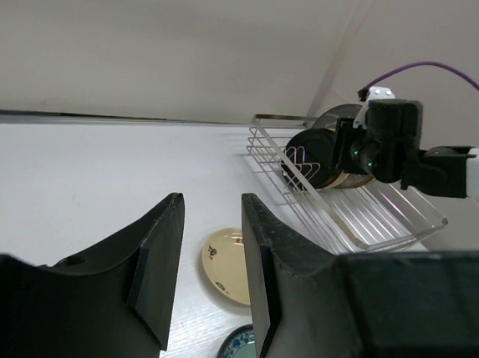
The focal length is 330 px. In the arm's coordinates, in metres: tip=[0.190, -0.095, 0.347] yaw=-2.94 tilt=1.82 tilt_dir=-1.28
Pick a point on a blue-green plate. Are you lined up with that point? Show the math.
Blue-green plate: at (239, 345)
Spot straight below the gripper: below the picture
Error right in the picture: about 0.139 m
Error up in the picture: about 0.101 m
Picture right, in the arm's axes = (cos(yaw), sin(yaw)) = (cos(-2.94), sin(-2.94)) = (-0.980, -0.200)
Picture up, in the arm's axes = (-sin(yaw), cos(yaw)) = (0.200, -0.980)
Move = error right * picture right + error up * picture up = 0.139 * (-0.980, -0.200) + 0.101 * (0.200, -0.980) = (-0.116, -0.127) m
Target = tip + move = (0.190, -0.095) + (-0.116, -0.127) = (0.074, -0.222) m
Distance to move = sqrt((-0.116)^2 + (-0.127)^2) = 0.172 m
Lined up (within 0.02 m)? 0.172 >= 0.02, so no
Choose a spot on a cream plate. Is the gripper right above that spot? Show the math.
Cream plate: at (222, 253)
Spot straight below the gripper: below the picture
Error right in the picture: about 0.116 m
Error up in the picture: about 0.253 m
Picture right, in the arm's axes = (cos(yaw), sin(yaw)) = (cos(-2.94), sin(-2.94)) = (-0.980, -0.200)
Picture up, in the arm's axes = (-sin(yaw), cos(yaw)) = (0.200, -0.980)
Move = error right * picture right + error up * picture up = 0.116 * (-0.980, -0.200) + 0.253 * (0.200, -0.980) = (-0.063, -0.271) m
Target = tip + move = (0.190, -0.095) + (-0.063, -0.271) = (0.127, -0.366) m
Distance to move = sqrt((-0.063)^2 + (-0.271)^2) = 0.278 m
Lined up (within 0.02 m)? 0.278 >= 0.02, so no
